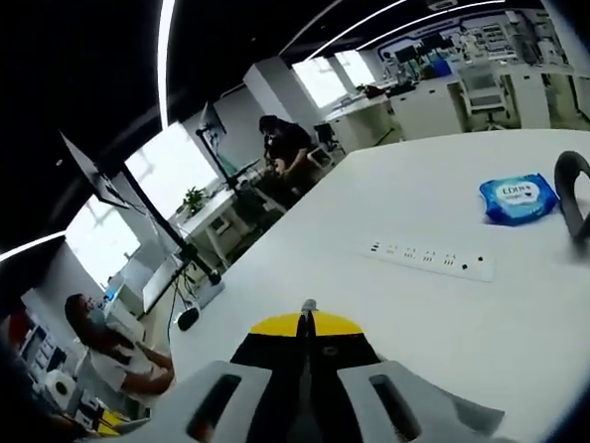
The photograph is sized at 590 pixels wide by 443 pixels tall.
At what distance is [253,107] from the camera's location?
4419mm

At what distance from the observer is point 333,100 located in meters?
4.874

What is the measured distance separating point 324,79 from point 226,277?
5.796 metres

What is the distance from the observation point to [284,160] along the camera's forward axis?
2234 mm

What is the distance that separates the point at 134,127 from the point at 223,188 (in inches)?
93.95

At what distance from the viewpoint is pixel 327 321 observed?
9.3 centimetres

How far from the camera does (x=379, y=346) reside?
250 millimetres

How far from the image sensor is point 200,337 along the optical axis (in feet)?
1.614

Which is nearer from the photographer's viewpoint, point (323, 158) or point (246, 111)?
point (323, 158)

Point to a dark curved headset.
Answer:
[582,194]

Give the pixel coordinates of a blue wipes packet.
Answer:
(517,195)

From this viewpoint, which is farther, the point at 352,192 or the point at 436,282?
the point at 352,192

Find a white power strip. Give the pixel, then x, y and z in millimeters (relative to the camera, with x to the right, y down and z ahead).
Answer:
[428, 259], at (237, 69, 316)

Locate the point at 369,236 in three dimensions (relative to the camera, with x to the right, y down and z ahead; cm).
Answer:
(17.3, 3.6, 46.3)

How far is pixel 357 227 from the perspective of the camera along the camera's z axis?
1.696 ft

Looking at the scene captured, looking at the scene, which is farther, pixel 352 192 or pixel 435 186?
pixel 352 192

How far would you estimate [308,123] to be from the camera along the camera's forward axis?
410.6 centimetres

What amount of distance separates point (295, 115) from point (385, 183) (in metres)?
3.935

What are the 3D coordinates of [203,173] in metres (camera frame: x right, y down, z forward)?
(-2.013, -1.044, 4.201)

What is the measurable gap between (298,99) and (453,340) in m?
4.658
